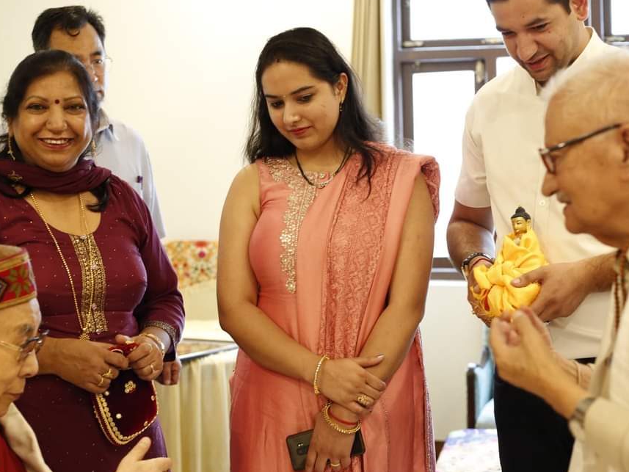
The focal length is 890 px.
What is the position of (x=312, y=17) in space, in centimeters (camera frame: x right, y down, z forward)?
(-2, -152, 623)

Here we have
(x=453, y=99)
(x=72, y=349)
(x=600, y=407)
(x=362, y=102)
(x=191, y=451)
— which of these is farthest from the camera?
(x=453, y=99)

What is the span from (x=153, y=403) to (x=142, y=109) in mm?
4498

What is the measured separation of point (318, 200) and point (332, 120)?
230 millimetres

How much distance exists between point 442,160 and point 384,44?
93cm

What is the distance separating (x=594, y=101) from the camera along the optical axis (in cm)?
140

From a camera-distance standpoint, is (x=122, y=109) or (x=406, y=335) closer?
(x=406, y=335)

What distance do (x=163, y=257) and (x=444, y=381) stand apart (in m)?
3.76

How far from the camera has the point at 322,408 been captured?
2362 millimetres

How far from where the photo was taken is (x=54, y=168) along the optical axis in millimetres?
2347

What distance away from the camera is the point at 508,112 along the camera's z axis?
241 cm

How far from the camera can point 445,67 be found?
620 cm

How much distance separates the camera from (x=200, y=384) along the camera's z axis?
13.5 feet

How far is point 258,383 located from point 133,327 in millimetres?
376

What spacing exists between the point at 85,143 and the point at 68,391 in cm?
66

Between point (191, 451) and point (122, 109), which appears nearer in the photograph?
point (191, 451)

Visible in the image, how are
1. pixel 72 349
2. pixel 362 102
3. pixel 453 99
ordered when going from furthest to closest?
1. pixel 453 99
2. pixel 362 102
3. pixel 72 349

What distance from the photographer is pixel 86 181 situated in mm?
2398

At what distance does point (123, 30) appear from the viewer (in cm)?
658

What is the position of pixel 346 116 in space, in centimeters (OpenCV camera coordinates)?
(9, -34, 257)

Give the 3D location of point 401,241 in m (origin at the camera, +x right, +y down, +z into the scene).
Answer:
(0.24, 0.01, 2.45)

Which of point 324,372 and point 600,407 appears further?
point 324,372

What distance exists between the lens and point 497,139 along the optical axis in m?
2.41
